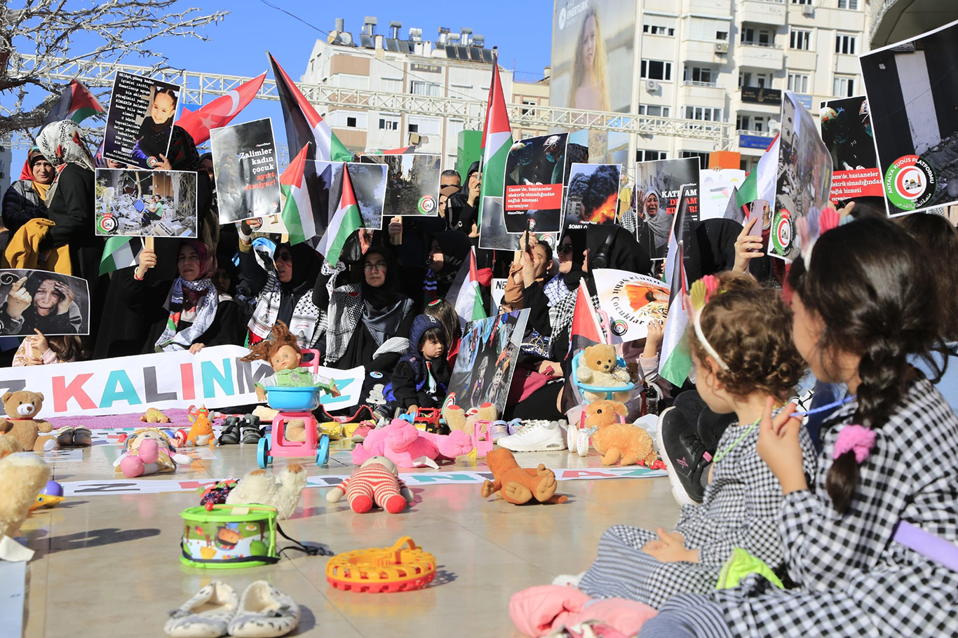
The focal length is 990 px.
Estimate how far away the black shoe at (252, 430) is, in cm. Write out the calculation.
Edges: (250, 413), (250, 443)
Physical span parallel to the image plane ≈ 22.0 cm
Apparent span = 443 − 413 = 30 px
Distance = focal length × physical span ÷ apparent span = 990 × 22.0 ÷ 30 = 726.0 cm
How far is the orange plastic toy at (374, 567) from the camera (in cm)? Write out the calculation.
Edges: (330, 584), (433, 556)
Physical span parallel to the image plane ≈ 36.3 cm
Apparent span = √((433 − 330)² + (584 − 556)²) = 107 px
Distance = focal length × physical span ÷ apparent span = 990 × 36.3 ÷ 107 = 335.9 cm
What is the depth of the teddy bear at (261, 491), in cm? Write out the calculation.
Edges: (229, 493), (301, 492)
Physical span parallel to the image plane ≈ 30.4 cm
Apparent span = √((301 − 229)² + (493 − 492)²) = 72 px
Distance = focal length × physical span ÷ apparent span = 990 × 30.4 ÷ 72 = 418.0 cm
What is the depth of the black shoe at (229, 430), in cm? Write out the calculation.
Edges: (229, 416), (229, 444)
Physical span parallel to the image plane ≈ 20.6 cm
Apparent span = 444 − 416 = 28 px
Distance = focal length × physical span ÷ apparent span = 990 × 20.6 ÷ 28 = 728.4 cm
